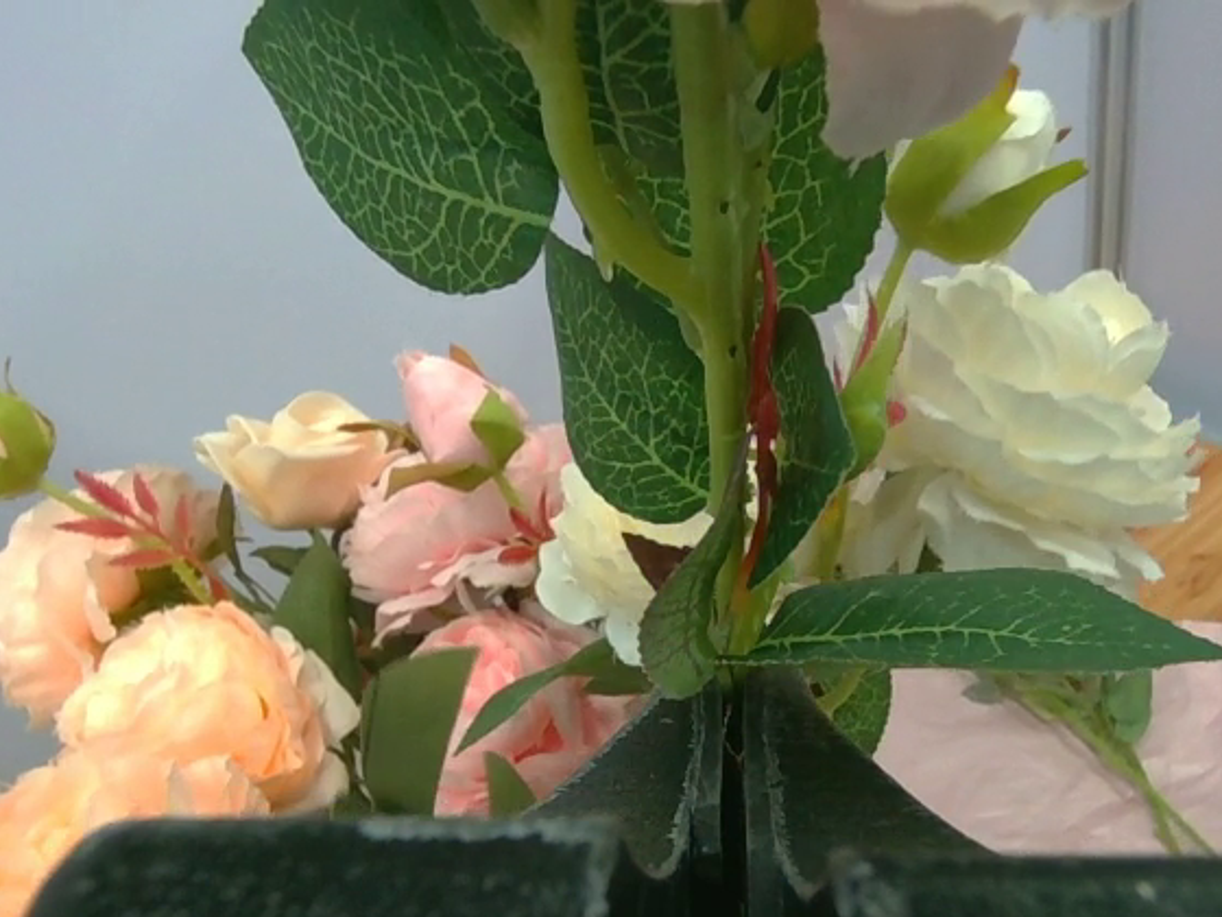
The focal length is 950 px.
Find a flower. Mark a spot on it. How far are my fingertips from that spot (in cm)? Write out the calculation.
Where the fingertips would meet: at (736, 644), depth ≈ 14.9 cm
Flower: at (206, 686), depth ≈ 21.2 cm
Ahead = object depth - fingertip depth = 21.2 - 14.9 = 6.3 cm
Right of the fingertips ≈ -12.0 cm
Down from the fingertips ≈ 1.7 cm
Straight-line distance = sqrt(ahead^2 + right^2 + down^2) = sqrt(6.3^2 + (-12.0)^2 + 1.7^2) = 13.7 cm
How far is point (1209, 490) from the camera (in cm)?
83.3
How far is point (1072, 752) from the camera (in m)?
0.650
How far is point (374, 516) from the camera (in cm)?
24.2
